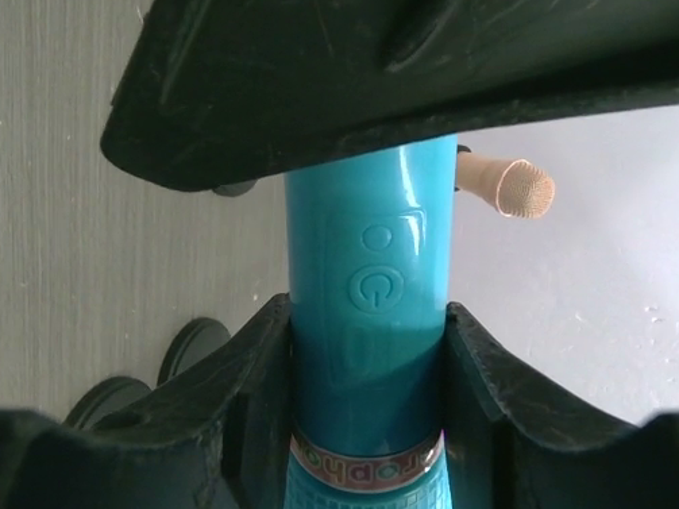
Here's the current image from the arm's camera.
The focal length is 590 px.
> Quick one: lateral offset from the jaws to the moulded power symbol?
Maybe 0.3 centimeters to the right.
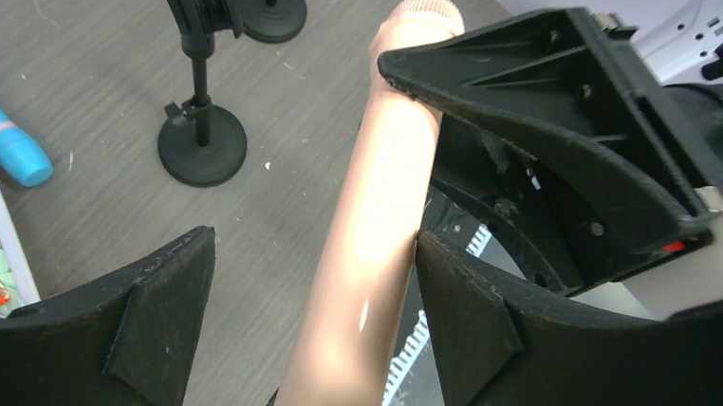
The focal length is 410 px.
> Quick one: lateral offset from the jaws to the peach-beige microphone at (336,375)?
Maybe 0.7 centimeters to the right.
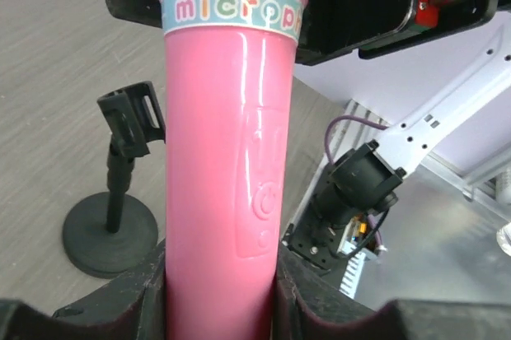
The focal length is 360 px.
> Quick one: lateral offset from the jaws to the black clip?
Maybe 6.3 centimeters to the left.
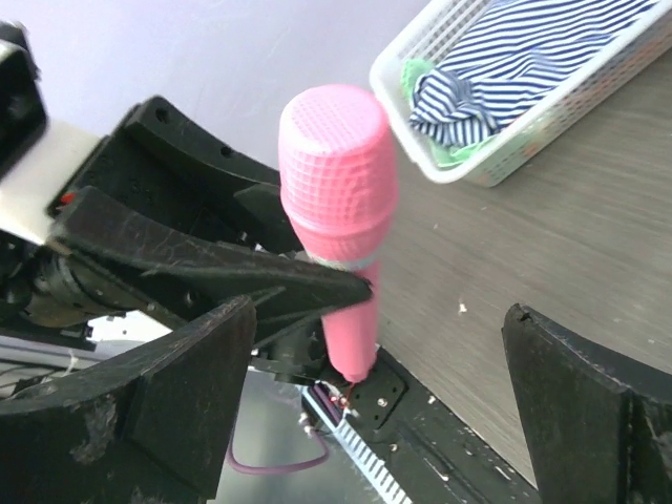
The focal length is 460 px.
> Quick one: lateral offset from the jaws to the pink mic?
Maybe 1.2 centimeters to the left.
